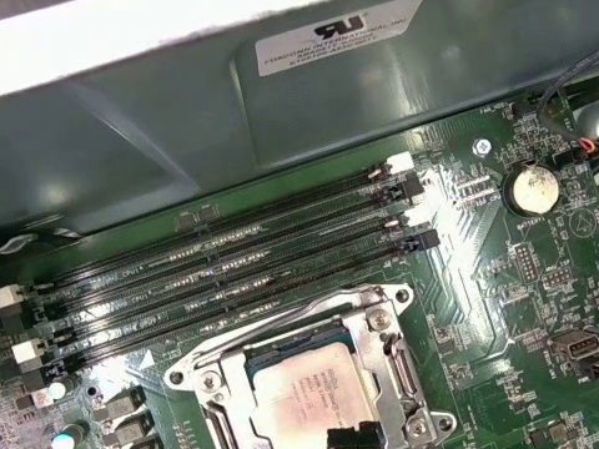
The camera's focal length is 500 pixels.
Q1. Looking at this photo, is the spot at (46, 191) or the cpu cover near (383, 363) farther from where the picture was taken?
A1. My answer is the cpu cover near (383, 363).

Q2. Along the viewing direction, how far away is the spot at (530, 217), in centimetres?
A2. About 20.3 centimetres from the camera.

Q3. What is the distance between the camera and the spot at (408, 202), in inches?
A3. 7.4 inches from the camera.

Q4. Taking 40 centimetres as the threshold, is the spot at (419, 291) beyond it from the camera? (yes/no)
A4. No

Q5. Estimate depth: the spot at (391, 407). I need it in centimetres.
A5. Roughly 18.8 centimetres from the viewpoint.

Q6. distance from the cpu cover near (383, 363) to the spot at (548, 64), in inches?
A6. Close to 4.9 inches.

